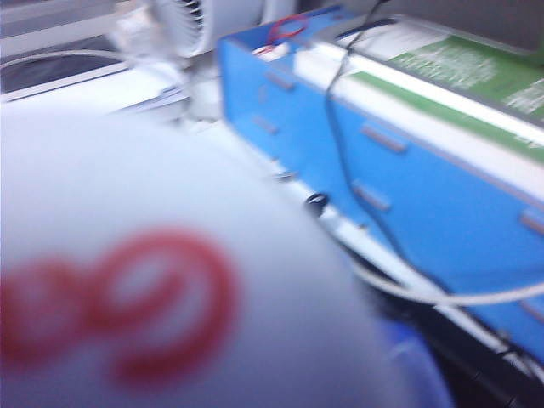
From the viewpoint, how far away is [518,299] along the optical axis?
0.852ft

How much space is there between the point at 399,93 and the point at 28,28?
0.548 m

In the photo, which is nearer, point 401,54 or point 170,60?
point 401,54

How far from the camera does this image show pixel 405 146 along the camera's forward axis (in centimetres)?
29.1

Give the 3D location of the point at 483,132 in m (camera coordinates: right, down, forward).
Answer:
(0.147, -0.050, 0.277)

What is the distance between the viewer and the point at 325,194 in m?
0.390

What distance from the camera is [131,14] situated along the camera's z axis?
604mm

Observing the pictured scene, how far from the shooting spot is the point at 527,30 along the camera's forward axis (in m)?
0.361

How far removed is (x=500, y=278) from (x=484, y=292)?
0.020 m

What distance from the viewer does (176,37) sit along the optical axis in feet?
1.844

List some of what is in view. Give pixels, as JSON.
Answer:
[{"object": "white fan", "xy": [213, 13]}]

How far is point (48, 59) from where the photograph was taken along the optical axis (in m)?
0.598

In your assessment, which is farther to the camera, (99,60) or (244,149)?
(99,60)

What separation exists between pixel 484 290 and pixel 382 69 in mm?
200

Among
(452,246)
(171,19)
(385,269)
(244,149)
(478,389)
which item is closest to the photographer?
(478,389)

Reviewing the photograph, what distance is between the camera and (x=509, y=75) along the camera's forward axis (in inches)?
12.94

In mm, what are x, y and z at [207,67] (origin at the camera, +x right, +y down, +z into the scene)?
(-101, -198, 566)

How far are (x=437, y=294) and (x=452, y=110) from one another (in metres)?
0.146
